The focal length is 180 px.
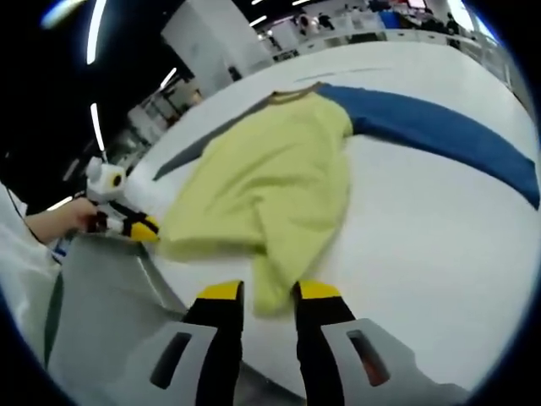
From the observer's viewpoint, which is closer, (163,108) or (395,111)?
(395,111)

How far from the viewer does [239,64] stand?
2.131 metres

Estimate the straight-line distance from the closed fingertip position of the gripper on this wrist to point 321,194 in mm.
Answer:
77

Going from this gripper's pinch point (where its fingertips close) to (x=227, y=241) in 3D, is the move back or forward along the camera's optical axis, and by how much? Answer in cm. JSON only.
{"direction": "forward", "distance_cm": 3.4}

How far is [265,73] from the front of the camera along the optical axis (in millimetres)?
850

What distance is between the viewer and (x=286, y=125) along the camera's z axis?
272mm

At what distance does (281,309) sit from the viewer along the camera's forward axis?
0.117 meters

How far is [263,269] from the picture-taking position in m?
0.143

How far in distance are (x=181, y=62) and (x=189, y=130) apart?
3.139 metres

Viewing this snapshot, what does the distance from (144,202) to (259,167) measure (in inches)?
17.46

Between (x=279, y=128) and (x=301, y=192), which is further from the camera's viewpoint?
(x=279, y=128)

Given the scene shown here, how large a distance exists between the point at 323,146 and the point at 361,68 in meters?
0.352

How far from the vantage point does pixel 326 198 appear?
15.0 centimetres

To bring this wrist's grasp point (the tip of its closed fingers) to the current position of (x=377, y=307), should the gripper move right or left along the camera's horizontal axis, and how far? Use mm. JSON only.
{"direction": "right", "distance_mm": 59}

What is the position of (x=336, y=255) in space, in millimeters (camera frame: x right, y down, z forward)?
(52, 39, 123)

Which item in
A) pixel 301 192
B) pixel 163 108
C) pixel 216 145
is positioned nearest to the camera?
pixel 301 192

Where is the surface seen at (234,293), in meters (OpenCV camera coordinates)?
(-0.018, 0.049, 0.086)

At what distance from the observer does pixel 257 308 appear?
4.97 inches

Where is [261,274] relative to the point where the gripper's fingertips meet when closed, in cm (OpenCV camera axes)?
(-1.6, 0.4, 1.3)

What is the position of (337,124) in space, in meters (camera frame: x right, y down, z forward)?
(0.087, -0.097, 0.197)

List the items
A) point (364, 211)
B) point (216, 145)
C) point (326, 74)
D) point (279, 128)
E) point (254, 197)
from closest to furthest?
point (364, 211) < point (254, 197) < point (279, 128) < point (216, 145) < point (326, 74)

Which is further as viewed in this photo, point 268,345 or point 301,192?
point 301,192

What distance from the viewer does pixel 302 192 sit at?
169 millimetres

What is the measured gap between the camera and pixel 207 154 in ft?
1.088

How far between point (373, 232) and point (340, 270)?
0.038 metres

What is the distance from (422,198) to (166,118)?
635.0 centimetres

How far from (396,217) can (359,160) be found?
76 mm
